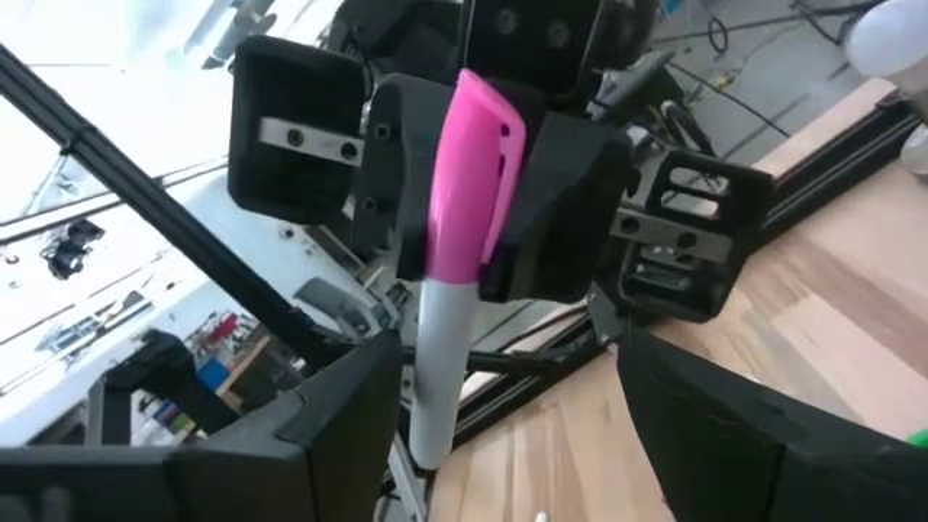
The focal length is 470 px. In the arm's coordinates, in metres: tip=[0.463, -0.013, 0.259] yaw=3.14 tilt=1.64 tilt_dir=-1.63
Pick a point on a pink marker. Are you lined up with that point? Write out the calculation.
Pink marker: at (482, 144)
Going straight down, the gripper lands at: (510, 343)
Error right in the image: about 0.023 m (measured parallel to the ground, though from here the point appears left of the landing spot)
Error up in the image: about -0.008 m (measured parallel to the ground, though from here the point appears above the landing spot)
Image right, in the arm's axes = (cos(yaw), sin(yaw)) = (cos(3.14), sin(3.14)) = (-1.000, 0.002)
Image up, in the arm's axes = (-sin(yaw), cos(yaw)) = (-0.002, -1.000)
Move = error right * image right + error up * image up = 0.023 * (-1.000, 0.002) + (-0.008) * (-0.002, -1.000) = (-0.023, 0.008) m
Goal = tip + move = (0.463, -0.013) + (-0.023, 0.008) = (0.440, -0.005) m
Distance to move = sqrt((-0.023)^2 + 0.008^2) = 0.024 m
Lined up (within 0.02 m)? 0.024 >= 0.02, so no
